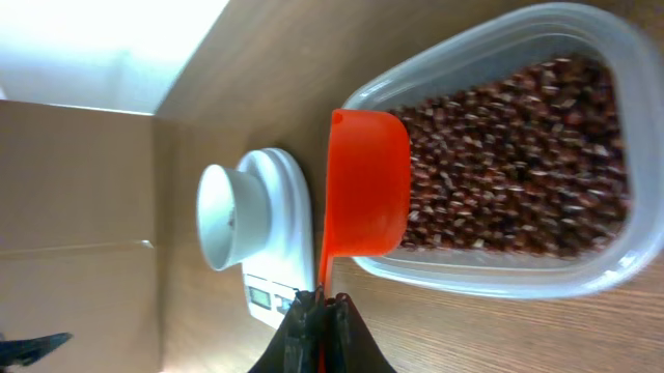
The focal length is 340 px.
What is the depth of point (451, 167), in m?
0.20
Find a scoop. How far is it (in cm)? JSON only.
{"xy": [367, 197], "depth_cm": 10.0}
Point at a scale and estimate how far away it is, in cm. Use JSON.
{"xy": [277, 263], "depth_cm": 38.8}
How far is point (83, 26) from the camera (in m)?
0.63
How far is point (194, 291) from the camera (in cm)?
75.0
